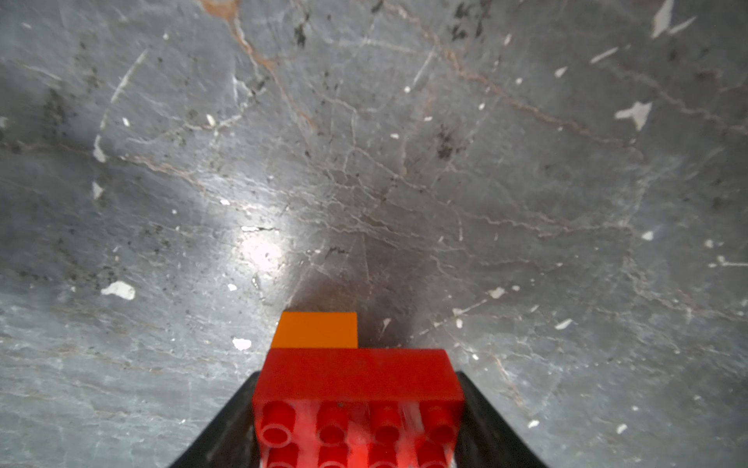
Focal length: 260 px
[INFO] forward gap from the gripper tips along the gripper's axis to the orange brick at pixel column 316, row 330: 14 millimeters
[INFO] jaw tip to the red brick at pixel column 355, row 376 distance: 15 millimeters
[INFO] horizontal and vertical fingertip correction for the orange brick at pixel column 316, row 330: 18 millimeters left, 11 millimeters up
